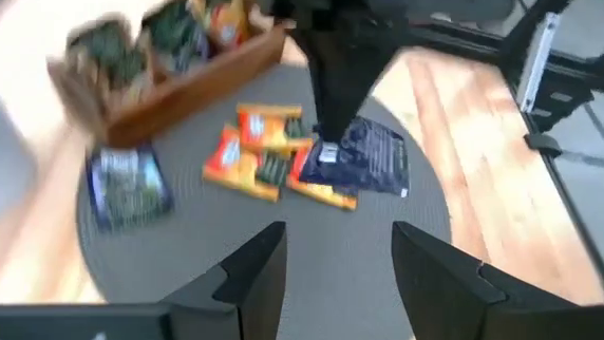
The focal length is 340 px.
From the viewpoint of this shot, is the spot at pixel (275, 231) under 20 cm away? Yes.
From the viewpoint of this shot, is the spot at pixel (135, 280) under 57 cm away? Yes.
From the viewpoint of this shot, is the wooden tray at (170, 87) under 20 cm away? No.
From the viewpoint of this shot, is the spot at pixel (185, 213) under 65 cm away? Yes.
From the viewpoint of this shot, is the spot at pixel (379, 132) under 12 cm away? No.
